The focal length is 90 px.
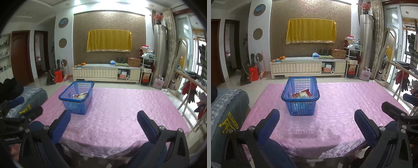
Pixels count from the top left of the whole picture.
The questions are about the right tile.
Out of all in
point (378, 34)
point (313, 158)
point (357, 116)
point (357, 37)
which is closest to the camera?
point (357, 116)

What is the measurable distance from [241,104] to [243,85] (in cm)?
139.3

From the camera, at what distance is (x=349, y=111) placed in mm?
479

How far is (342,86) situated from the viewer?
0.74 m

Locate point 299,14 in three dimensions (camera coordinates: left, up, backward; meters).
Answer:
(0.359, 1.639, -1.573)

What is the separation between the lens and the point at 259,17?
1.41 metres

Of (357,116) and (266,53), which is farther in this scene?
(266,53)

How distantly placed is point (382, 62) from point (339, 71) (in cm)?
138.8

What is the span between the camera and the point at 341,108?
0.50 m

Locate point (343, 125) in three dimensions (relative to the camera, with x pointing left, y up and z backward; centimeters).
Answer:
(-14.1, -20.8, -38.4)

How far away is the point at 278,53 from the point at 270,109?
6.196 ft

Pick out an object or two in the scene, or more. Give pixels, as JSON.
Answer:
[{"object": "grey cushion", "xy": [227, 122]}]

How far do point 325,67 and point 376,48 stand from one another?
1413 mm

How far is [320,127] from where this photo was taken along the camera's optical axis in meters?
0.38

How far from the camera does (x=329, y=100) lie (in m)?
0.57

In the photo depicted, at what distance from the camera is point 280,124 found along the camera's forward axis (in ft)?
1.24

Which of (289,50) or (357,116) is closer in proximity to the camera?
(357,116)

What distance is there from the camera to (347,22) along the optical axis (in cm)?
176.1
